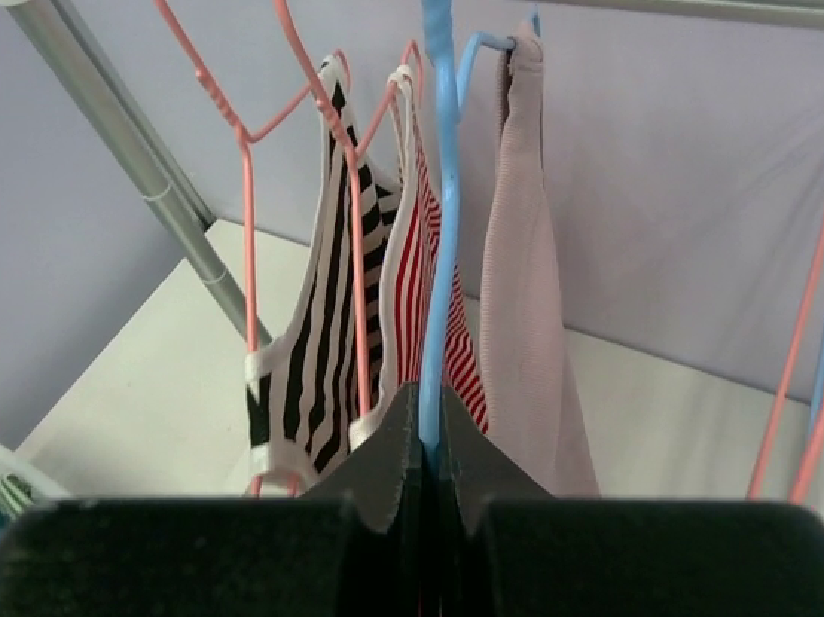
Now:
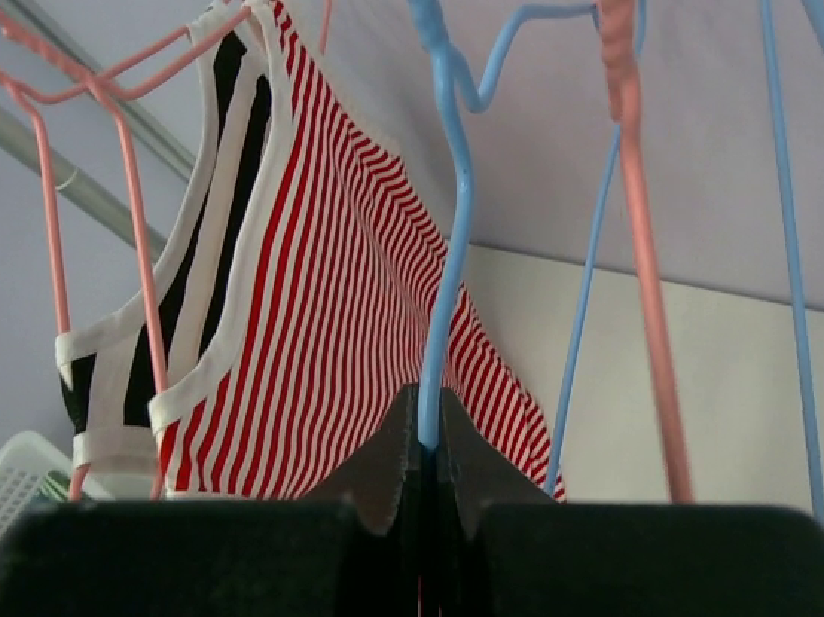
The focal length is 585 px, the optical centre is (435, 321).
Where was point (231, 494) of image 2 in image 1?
hidden
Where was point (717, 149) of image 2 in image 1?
[709, 249]
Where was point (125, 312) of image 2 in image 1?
[286, 336]
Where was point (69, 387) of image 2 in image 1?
[256, 401]
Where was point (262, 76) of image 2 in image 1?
[351, 127]
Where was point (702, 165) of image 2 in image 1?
[693, 259]
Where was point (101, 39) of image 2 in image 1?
[124, 41]
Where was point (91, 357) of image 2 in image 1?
[269, 375]
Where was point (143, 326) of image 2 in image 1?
[293, 349]
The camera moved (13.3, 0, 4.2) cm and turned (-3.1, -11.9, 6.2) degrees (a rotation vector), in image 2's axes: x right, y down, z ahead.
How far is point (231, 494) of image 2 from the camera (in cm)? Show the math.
In image 1: hidden, so can't triangulate
Depth: about 25.1 cm
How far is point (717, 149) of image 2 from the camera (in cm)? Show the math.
In image 1: (709, 249)
Lens distortion: small
With the camera's turn undone = (709, 249) rotated by (3.1, 11.9, -6.2) degrees = (866, 164)
Shift in x = 866 - 717 = 149 px
Pixels from centre = 866 - 435 = 431 px
Depth = (focal length * move right - pixels from centre * move ahead) / shift = (585 * 13.3 - 431 * 4.2) / 149 = (7780.5 - 1810.2) / 149 = 5970.3 / 149 = 40.1 cm
